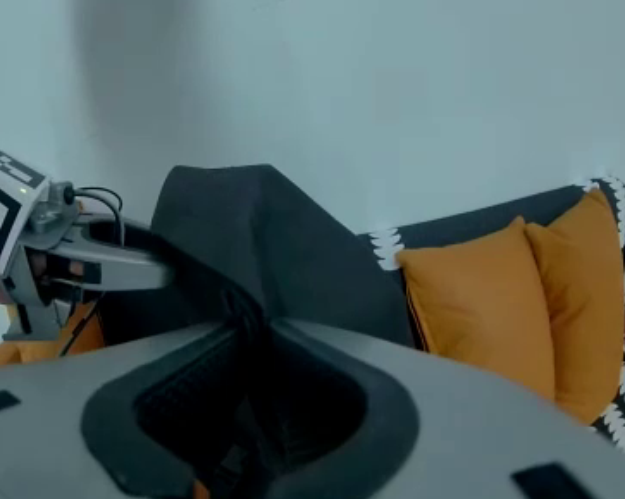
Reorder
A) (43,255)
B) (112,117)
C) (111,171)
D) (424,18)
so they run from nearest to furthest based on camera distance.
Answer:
(43,255), (424,18), (112,117), (111,171)

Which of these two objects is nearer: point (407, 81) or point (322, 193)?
point (407, 81)

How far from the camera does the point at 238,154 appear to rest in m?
0.361

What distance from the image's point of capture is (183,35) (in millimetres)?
250

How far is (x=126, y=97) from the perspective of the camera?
0.298 meters

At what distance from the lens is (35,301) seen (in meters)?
0.148

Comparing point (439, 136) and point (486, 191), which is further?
point (486, 191)

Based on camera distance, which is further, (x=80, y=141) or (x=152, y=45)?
(x=80, y=141)

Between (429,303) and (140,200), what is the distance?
1.648ft

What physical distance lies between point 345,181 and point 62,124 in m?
0.544

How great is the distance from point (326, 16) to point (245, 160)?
9.30 inches

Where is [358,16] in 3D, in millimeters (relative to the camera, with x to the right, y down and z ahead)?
(73, -284, 246)

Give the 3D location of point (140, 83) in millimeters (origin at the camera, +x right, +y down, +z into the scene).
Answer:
(-262, -246, 287)

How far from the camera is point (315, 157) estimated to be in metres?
0.366

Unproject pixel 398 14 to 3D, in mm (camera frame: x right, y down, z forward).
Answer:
(126, -285, 244)

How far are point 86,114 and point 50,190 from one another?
0.938 ft

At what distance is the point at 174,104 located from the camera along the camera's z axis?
31.1cm

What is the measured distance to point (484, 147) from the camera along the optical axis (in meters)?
0.352

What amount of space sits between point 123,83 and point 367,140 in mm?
398

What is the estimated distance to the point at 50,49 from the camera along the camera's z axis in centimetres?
22.6

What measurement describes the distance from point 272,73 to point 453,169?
1.003ft

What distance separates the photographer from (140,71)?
0.275 metres

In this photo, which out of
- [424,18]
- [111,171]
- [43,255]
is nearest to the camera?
[43,255]
